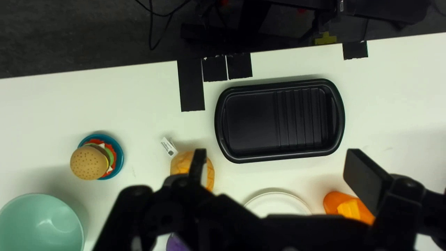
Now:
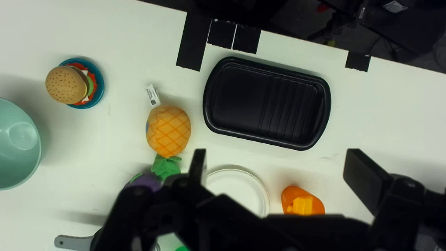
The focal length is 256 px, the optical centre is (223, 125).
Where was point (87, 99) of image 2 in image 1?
[111, 168]
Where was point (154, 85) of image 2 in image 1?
[167, 136]
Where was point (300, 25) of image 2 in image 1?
[288, 27]
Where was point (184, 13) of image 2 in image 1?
[174, 62]
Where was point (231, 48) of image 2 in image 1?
[227, 79]
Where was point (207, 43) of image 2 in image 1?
[203, 82]
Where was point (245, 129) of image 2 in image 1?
[266, 151]
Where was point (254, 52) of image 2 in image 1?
[250, 75]
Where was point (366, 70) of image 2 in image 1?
[366, 56]
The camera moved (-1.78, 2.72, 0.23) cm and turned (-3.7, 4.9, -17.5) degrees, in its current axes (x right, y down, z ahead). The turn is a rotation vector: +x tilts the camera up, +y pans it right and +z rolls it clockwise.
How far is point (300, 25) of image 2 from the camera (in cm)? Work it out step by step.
Match in image 1: (288, 27)
Lens distortion: small
Without the rotation = (288, 27) rotated by (3.7, -4.9, 17.5) degrees = (296, 31)
Shift in y = 31 - 25 = 6 px, too small to triangulate
Estimated depth ≈ 124.6 cm
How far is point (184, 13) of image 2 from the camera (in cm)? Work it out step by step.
Match in image 1: (174, 62)
Lens distortion: small
Without the rotation = (174, 62) rotated by (3.7, -4.9, 17.5) degrees = (175, 27)
Shift in y = 27 - 13 = 14 px
Pixels from centre = 27 - 125 = -98 px
Depth = (focal length × move down - pixels from centre × move ahead) / shift = (256 × 2.72 - (-98) × 0.23) / 14 = (696.32 - (-22.54)) / 14 = 718.86 / 14 = 51.3 cm
